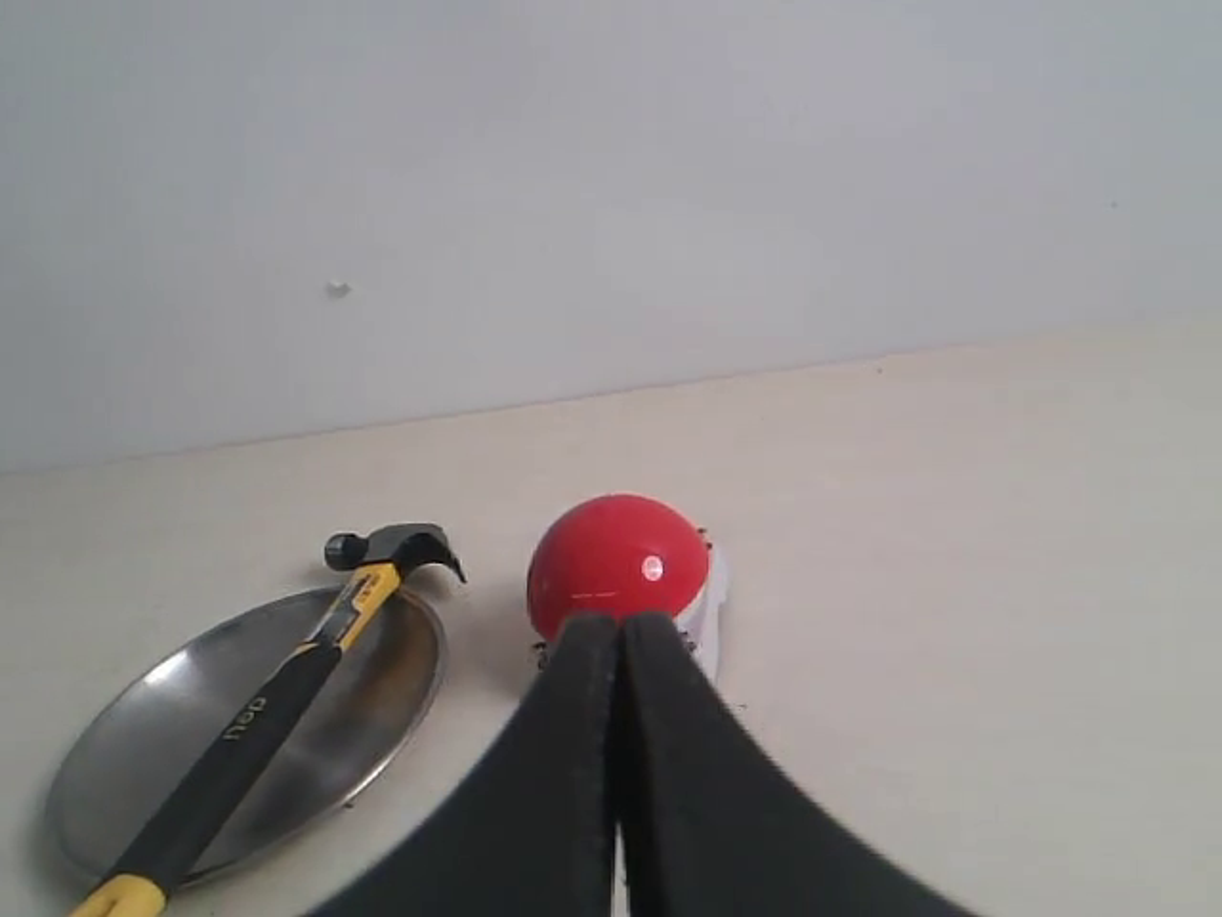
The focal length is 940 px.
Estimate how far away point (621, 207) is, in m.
0.67
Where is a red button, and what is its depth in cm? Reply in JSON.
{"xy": [615, 564], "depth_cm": 42.4}
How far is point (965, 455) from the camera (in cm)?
55.4
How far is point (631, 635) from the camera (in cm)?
10.8
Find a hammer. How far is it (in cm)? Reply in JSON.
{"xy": [249, 746], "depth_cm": 43.4}
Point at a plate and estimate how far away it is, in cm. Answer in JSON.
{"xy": [144, 736], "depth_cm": 50.4}
